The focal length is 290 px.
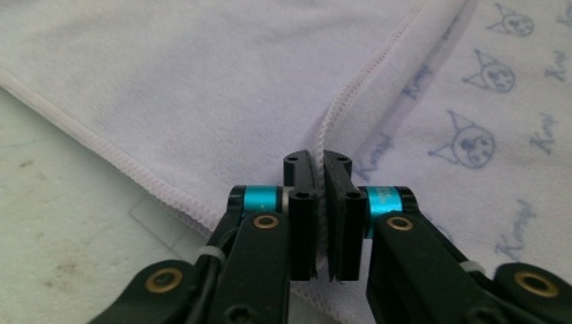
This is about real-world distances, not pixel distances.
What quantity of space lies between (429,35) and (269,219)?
0.154 m

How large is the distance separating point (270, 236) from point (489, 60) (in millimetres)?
168

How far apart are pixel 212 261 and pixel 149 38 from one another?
0.495 ft

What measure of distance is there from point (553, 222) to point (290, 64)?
0.448 feet

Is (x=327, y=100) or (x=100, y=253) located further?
(x=327, y=100)

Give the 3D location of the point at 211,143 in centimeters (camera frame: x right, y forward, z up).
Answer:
(-3.4, 13.2, 0.8)

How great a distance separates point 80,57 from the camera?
15.7 cm

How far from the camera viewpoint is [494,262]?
0.342ft

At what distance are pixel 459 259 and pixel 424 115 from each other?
0.084 m

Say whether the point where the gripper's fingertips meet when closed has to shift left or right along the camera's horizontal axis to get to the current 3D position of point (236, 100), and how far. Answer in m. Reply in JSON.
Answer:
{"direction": "left", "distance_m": 0.034}

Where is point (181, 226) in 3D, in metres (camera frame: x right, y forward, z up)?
(-0.038, 0.105, -0.023)

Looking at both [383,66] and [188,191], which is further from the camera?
[383,66]

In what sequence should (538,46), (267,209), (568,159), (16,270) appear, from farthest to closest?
(538,46)
(568,159)
(16,270)
(267,209)

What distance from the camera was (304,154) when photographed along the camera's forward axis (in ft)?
0.336

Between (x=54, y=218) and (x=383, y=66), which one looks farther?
(x=383, y=66)

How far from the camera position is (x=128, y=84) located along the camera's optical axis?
14.8 cm

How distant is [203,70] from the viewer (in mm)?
154

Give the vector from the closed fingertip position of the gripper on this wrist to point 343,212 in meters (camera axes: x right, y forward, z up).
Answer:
(0.005, -0.038, -0.006)

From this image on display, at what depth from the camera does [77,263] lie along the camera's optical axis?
0.106 meters

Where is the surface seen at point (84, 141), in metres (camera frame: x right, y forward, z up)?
(-0.091, 0.131, 0.009)

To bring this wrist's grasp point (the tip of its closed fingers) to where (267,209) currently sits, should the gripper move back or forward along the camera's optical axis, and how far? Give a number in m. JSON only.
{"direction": "back", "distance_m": 0.032}

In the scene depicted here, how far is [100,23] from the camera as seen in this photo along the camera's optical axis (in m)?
0.171

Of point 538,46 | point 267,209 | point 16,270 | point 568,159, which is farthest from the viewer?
point 538,46

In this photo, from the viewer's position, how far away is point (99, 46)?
16.2 centimetres

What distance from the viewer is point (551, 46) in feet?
0.551

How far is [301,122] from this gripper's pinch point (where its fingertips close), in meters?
0.029

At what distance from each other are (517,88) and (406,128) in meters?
0.077
